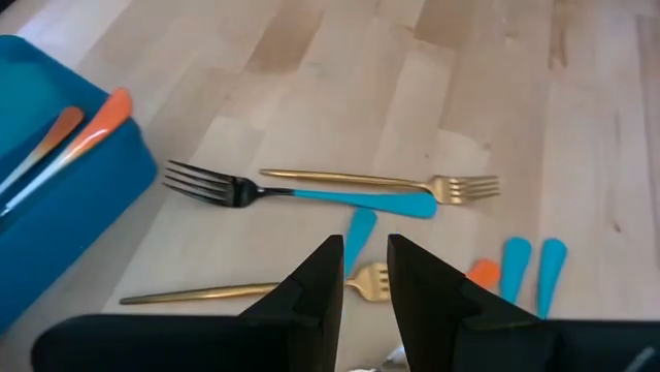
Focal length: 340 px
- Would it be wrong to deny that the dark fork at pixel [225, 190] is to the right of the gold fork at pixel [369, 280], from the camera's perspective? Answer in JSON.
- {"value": "no"}
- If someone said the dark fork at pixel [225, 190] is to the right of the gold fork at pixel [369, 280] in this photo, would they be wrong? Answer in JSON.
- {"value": "yes"}
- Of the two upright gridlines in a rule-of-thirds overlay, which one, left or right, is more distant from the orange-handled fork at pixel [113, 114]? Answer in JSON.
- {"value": "right"}
